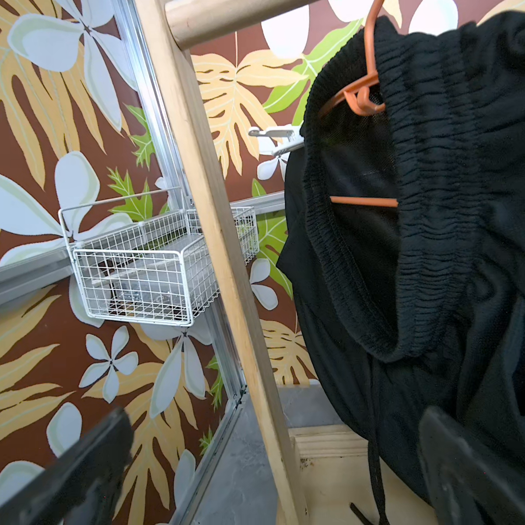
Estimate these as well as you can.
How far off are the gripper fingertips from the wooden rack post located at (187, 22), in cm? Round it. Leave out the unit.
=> 26
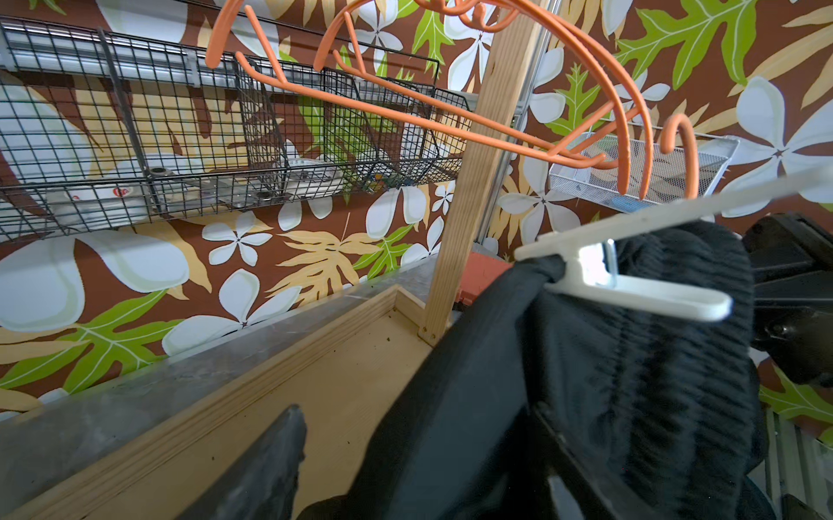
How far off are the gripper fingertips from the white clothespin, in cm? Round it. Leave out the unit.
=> 7
